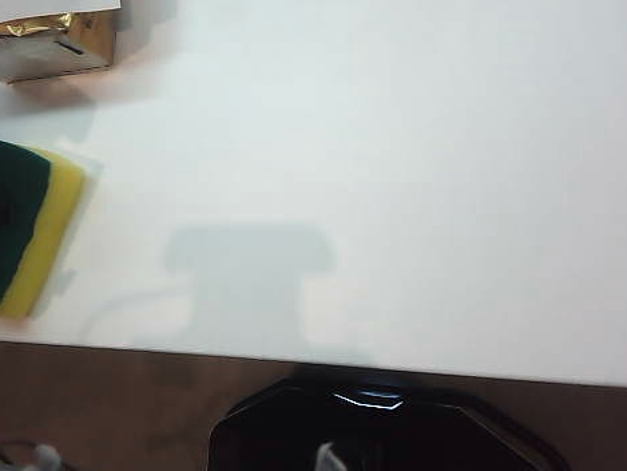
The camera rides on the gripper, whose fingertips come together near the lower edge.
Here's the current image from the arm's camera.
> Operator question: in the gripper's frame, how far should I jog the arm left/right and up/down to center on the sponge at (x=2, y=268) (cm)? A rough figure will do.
Left by 15 cm / down by 14 cm.
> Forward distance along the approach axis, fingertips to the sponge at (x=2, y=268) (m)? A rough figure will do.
0.24 m.
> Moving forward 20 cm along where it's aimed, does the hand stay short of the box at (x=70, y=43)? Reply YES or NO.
YES.
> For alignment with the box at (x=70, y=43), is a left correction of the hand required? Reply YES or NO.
YES.
